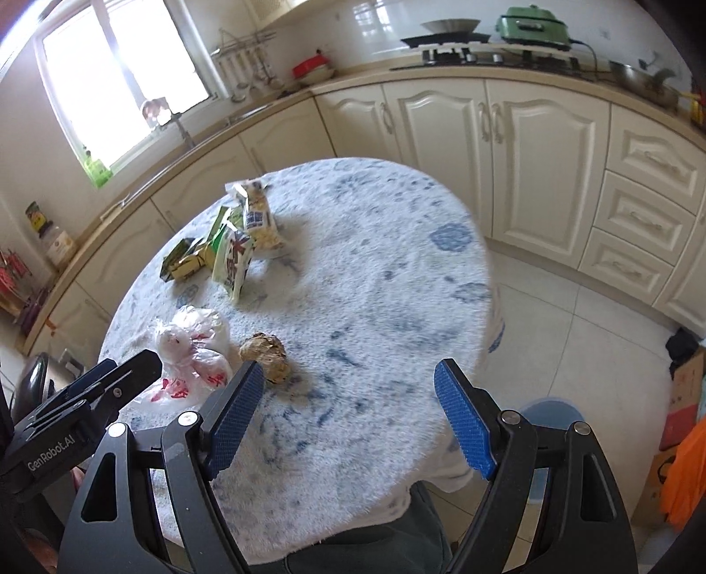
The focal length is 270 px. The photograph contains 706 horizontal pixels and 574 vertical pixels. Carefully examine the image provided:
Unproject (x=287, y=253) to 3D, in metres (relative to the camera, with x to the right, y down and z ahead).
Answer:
(-0.062, -0.038, 0.279)

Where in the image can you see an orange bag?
[688,476]

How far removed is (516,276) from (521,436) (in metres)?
1.087

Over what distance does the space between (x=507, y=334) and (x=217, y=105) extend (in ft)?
5.991

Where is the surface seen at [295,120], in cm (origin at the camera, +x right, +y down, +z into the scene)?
(-22.8, -75.7, 103.9)

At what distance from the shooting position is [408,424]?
0.137 meters

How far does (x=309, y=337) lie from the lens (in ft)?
0.656

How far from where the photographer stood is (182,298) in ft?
0.974

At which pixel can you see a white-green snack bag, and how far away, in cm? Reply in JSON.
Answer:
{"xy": [233, 261], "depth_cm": 24.5}

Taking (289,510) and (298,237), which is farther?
(298,237)

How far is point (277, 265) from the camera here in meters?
0.272

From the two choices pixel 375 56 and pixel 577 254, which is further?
pixel 375 56

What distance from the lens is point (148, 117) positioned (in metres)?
0.841

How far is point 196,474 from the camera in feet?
0.157

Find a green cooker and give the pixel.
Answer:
[534,24]

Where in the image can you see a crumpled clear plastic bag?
(193, 348)

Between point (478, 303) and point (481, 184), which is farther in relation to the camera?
point (481, 184)

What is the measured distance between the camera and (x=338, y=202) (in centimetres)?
31.7

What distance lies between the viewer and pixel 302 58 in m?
1.326

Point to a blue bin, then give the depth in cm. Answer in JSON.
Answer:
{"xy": [551, 415], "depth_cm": 46.3}

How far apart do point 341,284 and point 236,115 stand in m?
1.607

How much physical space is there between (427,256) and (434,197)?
0.093 meters
